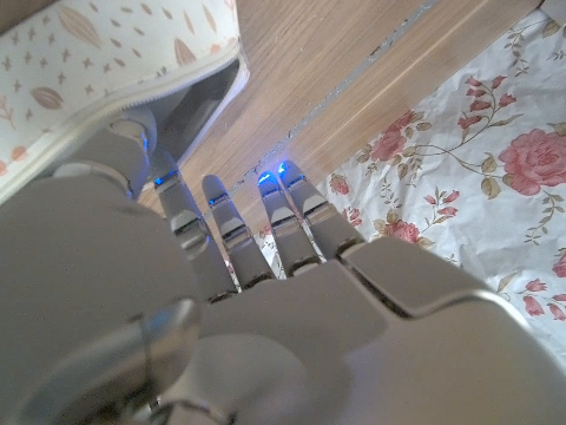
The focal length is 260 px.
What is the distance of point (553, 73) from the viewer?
1.387 feet

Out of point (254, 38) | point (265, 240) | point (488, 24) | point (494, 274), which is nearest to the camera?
point (254, 38)

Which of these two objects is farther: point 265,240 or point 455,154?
point 265,240

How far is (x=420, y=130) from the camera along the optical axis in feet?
1.59

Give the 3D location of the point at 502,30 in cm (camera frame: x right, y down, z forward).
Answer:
(32.0, -24.7, 43.4)

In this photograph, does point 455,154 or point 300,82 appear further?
point 455,154

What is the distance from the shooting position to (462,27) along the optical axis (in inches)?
13.68

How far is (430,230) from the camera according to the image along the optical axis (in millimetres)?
463

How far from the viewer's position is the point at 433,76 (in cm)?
42.3

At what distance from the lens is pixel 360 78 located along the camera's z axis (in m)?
0.30

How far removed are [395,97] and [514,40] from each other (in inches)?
8.32

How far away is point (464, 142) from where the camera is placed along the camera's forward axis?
1.472ft

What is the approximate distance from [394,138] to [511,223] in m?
0.20

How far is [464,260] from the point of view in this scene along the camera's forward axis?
1.455 ft

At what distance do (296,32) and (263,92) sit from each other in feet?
0.16

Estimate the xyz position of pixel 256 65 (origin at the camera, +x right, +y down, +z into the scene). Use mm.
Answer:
(-21, -98, 193)

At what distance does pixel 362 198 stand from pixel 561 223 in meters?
0.26
